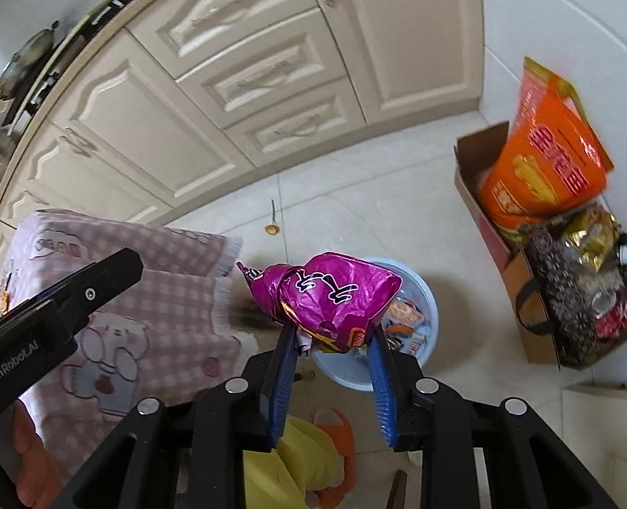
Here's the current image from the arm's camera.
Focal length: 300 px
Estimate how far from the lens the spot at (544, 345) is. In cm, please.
about 42.6 cm
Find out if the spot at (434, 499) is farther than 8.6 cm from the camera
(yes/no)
no
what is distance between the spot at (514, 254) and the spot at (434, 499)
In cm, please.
about 62.3 cm
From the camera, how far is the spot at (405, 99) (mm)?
about 793 mm
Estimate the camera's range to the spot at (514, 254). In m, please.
about 0.519 m
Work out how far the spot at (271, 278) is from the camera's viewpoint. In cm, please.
about 12.8 cm
